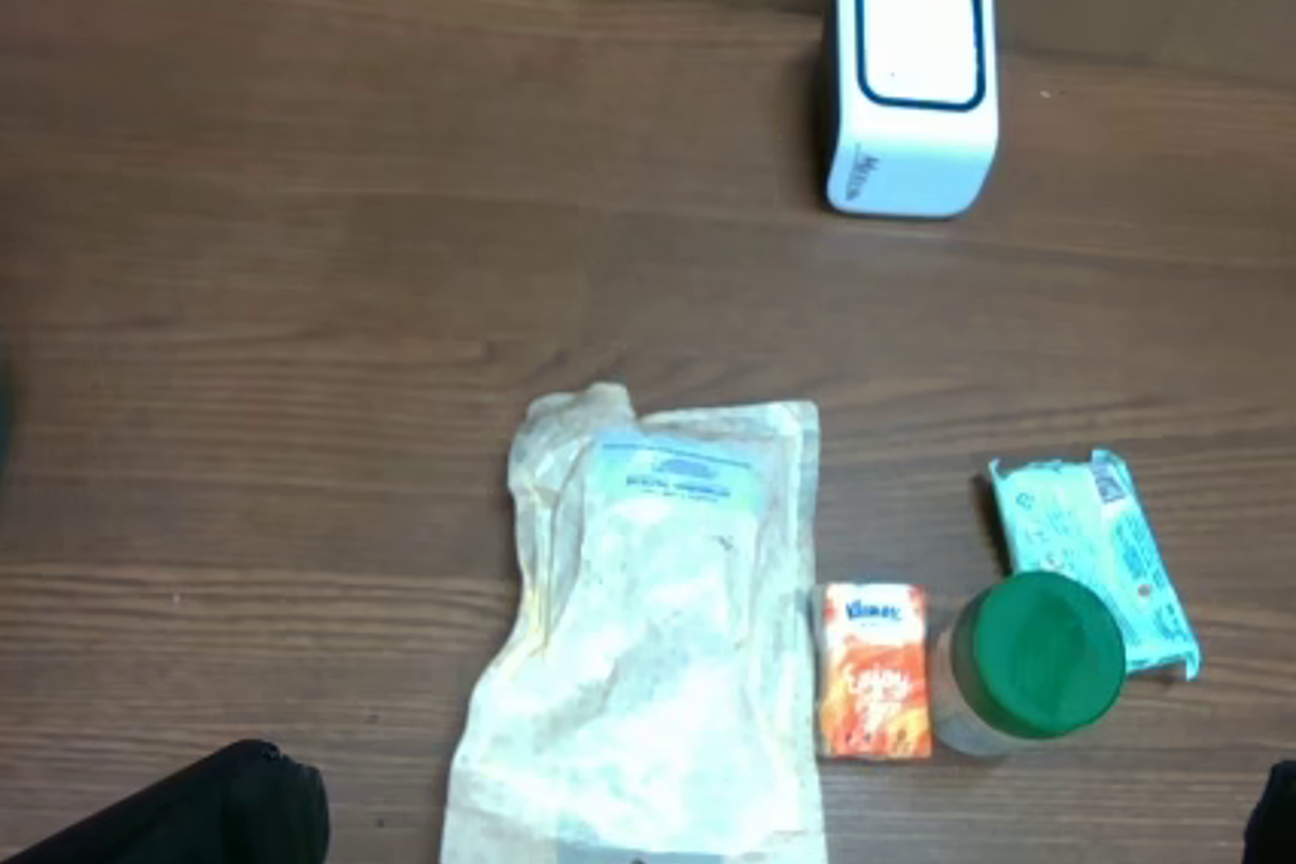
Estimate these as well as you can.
Do you know how wide the packet at <871, 613> is (millimeters)? A rough figure will do. Use a full sentence. -> The physical width of the packet at <871, 613> comes out to 47 mm.
What's the span of the packet at <871, 613> along its longest direction (millimeters)? A rough figure will do. Use a full sentence. -> The physical length of the packet at <871, 613> comes to roughly 75 mm.
Tell me how far it is between the white barcode scanner at <911, 22> and the pale pouch at <634, 780>. In millimeters, please. A rough figure will do. Use a full sentence. -> The white barcode scanner at <911, 22> and the pale pouch at <634, 780> sit about 406 mm from each other.
